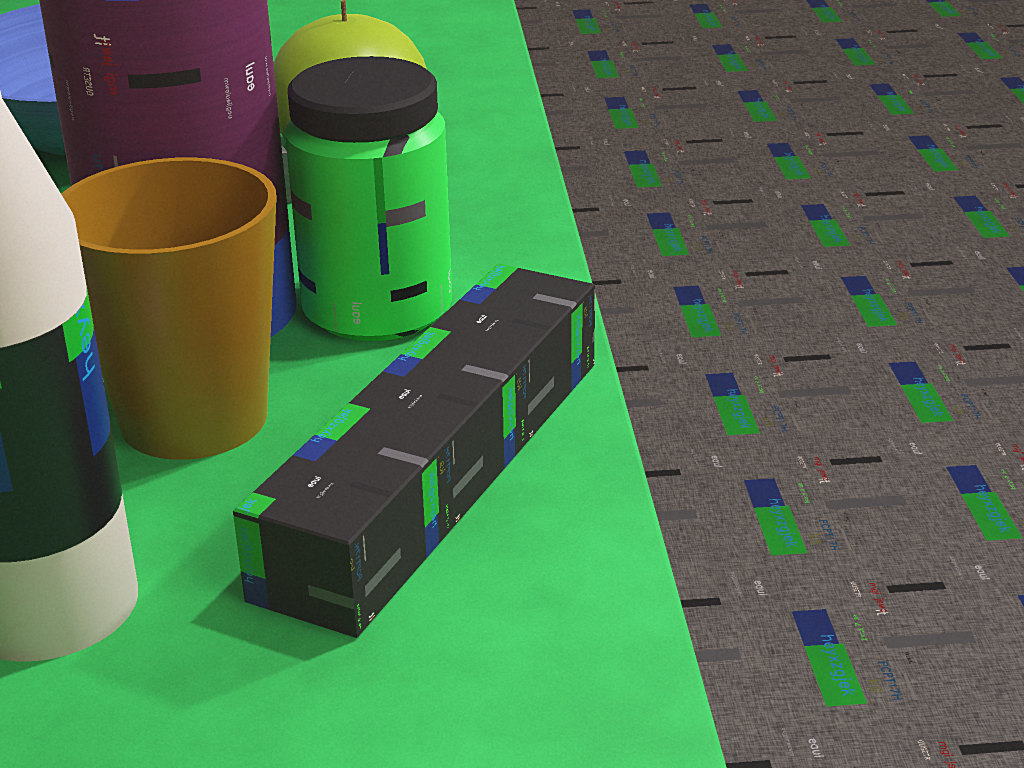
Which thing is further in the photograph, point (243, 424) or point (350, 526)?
point (243, 424)

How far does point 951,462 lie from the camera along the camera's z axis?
2.098 m

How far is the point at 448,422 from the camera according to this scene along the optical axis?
1.885ft

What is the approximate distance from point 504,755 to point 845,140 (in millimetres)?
2620

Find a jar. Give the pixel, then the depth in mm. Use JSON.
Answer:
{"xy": [369, 196], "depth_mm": 661}

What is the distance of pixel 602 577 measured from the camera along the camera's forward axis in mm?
562

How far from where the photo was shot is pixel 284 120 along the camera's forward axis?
0.824m

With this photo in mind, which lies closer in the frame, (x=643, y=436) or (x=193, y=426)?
(x=193, y=426)

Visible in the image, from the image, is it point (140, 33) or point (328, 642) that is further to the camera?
point (140, 33)

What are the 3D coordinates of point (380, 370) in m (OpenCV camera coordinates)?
(-0.054, -0.006, 0.682)

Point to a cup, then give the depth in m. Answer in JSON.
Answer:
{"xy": [180, 299], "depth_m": 0.583}

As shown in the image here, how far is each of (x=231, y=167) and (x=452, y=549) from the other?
0.570 feet

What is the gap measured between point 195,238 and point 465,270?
0.150 meters

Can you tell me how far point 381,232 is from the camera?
67.0 cm

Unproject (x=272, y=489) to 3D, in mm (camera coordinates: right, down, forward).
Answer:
(-79, 35, 542)

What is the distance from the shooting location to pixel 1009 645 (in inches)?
70.71

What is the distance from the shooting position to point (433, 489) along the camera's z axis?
564 mm

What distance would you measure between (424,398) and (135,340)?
0.106 metres

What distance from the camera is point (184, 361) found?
0.599m
